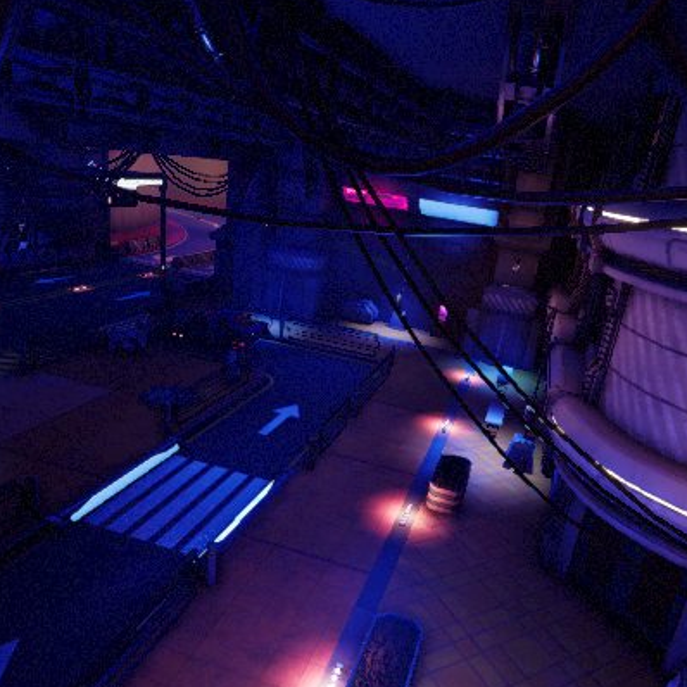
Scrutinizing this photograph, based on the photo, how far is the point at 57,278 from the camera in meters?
36.8

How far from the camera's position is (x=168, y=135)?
2622 centimetres

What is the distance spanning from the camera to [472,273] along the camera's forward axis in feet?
107

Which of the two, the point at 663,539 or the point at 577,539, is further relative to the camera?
the point at 577,539

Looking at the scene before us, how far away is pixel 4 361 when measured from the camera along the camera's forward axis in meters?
23.6

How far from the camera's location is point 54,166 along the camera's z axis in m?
4.32

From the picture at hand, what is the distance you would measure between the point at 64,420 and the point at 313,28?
1412 cm

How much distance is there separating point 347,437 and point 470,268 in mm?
16702

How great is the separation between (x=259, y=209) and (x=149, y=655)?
25979mm

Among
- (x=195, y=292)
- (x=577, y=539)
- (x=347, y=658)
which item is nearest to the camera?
(x=347, y=658)

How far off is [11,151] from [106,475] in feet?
44.2

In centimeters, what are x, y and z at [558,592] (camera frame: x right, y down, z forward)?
(532, 615, 1290)

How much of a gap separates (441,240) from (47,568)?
25904 millimetres

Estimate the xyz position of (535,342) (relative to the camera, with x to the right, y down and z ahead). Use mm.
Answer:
(10291, -21, 28402)

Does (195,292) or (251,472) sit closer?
(251,472)

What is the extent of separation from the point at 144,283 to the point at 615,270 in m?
33.0

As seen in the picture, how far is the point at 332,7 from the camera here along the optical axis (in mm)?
14077

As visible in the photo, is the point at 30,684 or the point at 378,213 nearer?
the point at 30,684

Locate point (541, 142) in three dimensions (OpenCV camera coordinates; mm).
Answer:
(4178, -4197, 11361)

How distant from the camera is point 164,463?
57.0ft

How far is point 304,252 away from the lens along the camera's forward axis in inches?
1280

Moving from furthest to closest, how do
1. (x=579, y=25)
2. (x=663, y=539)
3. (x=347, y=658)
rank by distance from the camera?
(x=579, y=25), (x=347, y=658), (x=663, y=539)

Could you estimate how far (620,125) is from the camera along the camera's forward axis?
62.9 feet
